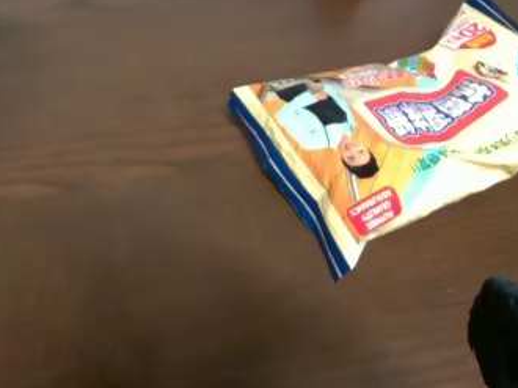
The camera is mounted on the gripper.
the yellow snack bag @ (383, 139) lateral side relative to the gripper = Right
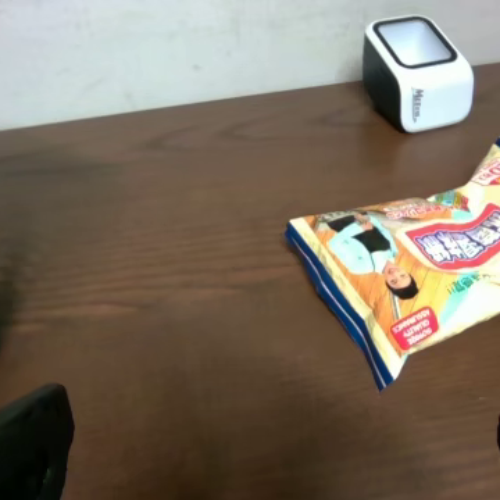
the yellow snack bag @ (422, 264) lateral side relative to the gripper = Right
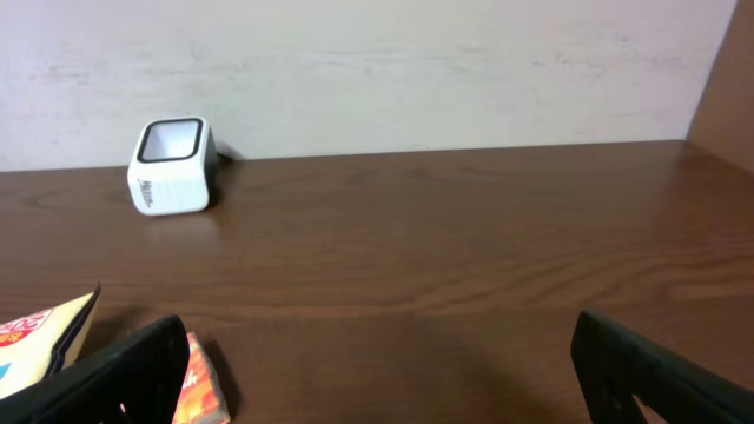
the yellow snack bag @ (43, 337) lateral side relative to the gripper = Left
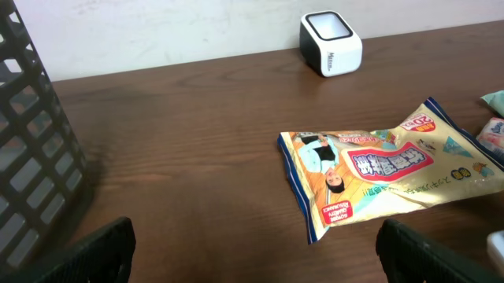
the yellow snack bag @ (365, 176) lateral side relative to the gripper = Right
